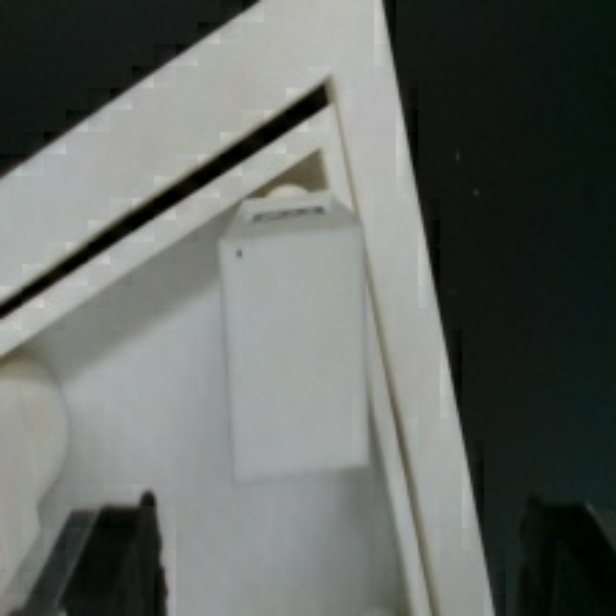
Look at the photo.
- 3D distance between point (x=559, y=158) and point (x=468, y=573): 10.6 centimeters
- est. distance point (x=521, y=89) to point (x=75, y=116): 18.0 centimeters
- deeper of point (x=243, y=103) and point (x=468, y=573): point (x=468, y=573)
- point (x=559, y=158) vs point (x=328, y=193) nearer: point (x=328, y=193)
- camera-to-point (x=496, y=59) distance: 18.0 centimeters
- distance from camera to point (x=521, y=89): 18.2 centimeters
